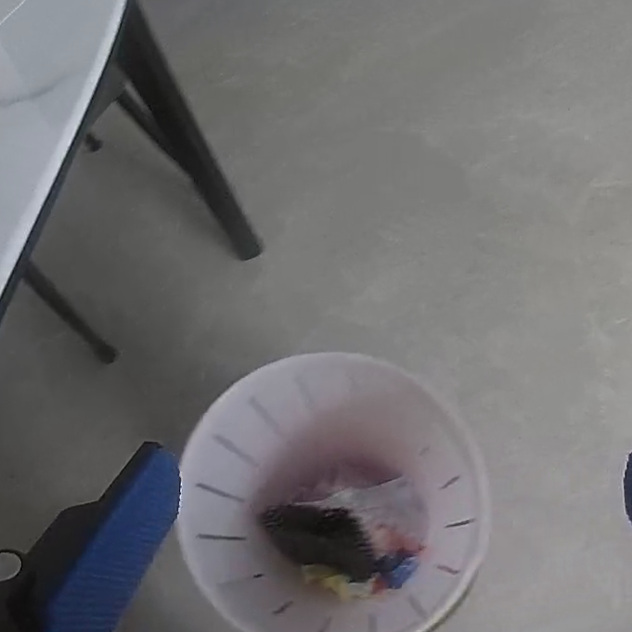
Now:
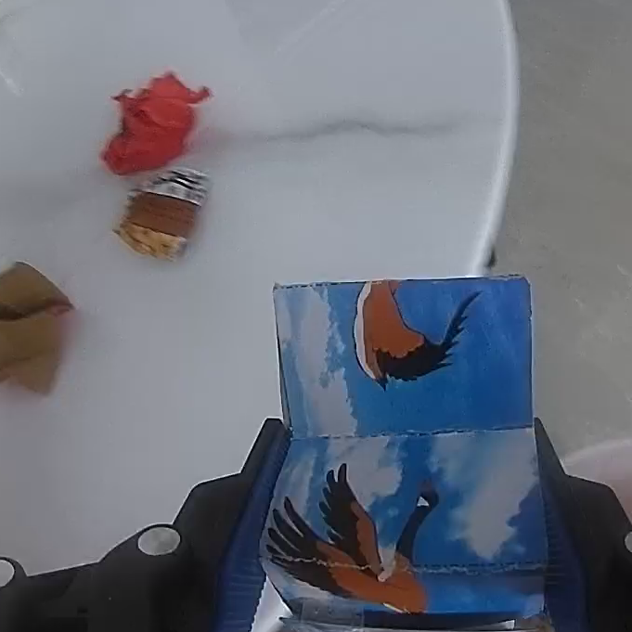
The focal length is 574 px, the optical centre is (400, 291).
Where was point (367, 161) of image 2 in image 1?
out of view
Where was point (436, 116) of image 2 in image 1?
[45, 82]
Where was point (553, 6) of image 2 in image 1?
[317, 2]
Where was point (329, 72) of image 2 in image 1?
out of view
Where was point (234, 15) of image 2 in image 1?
out of view
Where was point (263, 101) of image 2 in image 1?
out of view
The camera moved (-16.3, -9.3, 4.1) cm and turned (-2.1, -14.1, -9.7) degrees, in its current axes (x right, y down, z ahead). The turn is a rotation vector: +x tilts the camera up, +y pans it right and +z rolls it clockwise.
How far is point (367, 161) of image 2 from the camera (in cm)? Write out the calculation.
Same point in image 1: out of view, so can't triangulate
Estimated depth ~ 33.7 cm
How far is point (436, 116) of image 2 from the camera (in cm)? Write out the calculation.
Same point in image 1: (45, 82)
Lens distortion: too large to triangulate
Estimated depth ~ 34.6 cm
